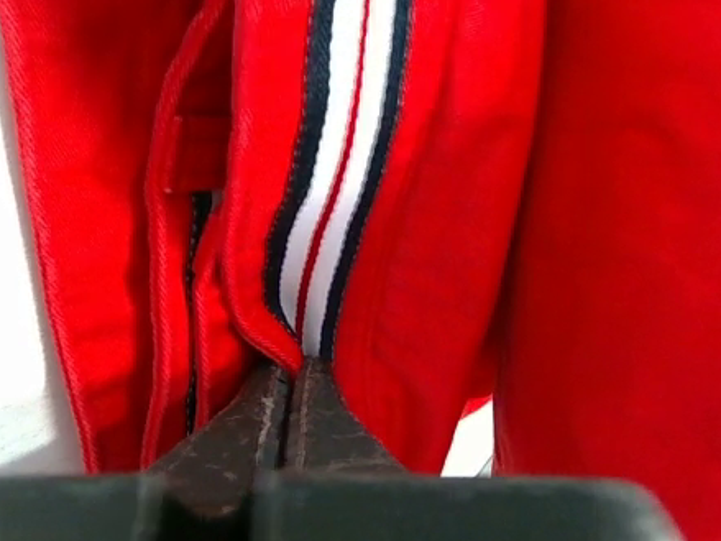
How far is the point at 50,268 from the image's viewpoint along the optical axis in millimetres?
93

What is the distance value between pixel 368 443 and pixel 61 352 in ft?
0.17

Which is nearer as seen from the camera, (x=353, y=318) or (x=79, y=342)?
(x=79, y=342)

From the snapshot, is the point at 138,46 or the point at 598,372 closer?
the point at 138,46

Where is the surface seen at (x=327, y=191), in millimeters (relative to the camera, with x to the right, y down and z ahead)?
(-6, -13, 112)

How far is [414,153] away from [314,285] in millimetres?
31

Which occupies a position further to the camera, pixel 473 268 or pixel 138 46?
pixel 473 268

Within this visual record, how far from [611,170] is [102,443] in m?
0.10

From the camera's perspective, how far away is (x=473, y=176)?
0.413 ft

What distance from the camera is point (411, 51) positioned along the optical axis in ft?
0.36

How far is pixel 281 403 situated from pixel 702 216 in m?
0.08

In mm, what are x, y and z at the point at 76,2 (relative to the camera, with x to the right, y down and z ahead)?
(-38, -35, 84)

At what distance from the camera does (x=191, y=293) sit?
107 millimetres

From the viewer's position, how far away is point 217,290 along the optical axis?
0.353 ft

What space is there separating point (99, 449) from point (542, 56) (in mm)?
110

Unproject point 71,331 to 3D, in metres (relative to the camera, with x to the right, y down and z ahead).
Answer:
(-0.046, 0.010, 0.098)

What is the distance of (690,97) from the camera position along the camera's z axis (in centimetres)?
10.9

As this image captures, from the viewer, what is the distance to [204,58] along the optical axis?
9.3 centimetres

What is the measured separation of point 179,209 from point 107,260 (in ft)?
0.04

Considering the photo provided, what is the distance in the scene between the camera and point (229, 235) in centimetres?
10.1

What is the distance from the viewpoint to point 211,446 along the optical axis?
0.293 ft
